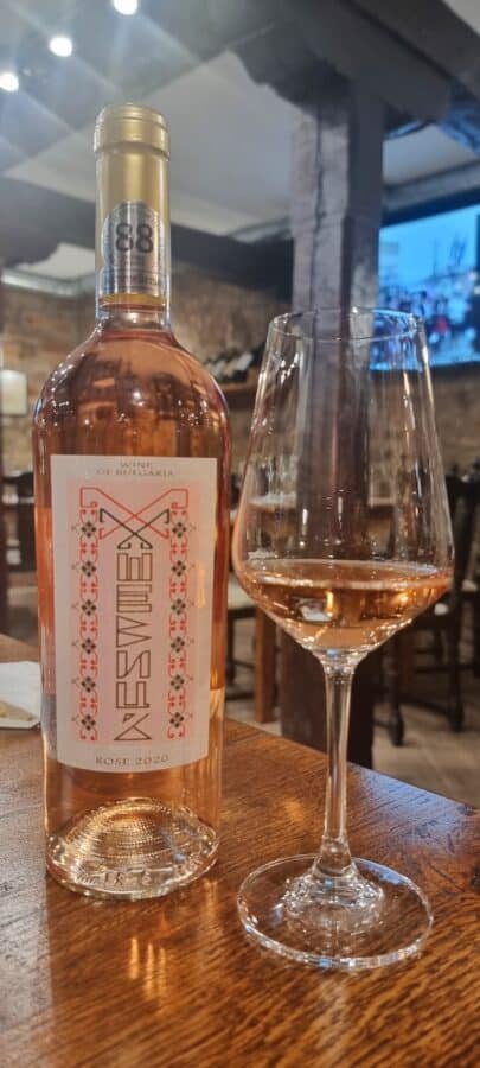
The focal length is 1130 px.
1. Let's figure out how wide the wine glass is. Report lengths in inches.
3.0
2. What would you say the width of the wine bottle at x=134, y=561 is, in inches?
2.7
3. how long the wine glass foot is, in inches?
2.7
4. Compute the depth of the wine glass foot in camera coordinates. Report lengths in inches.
16.1
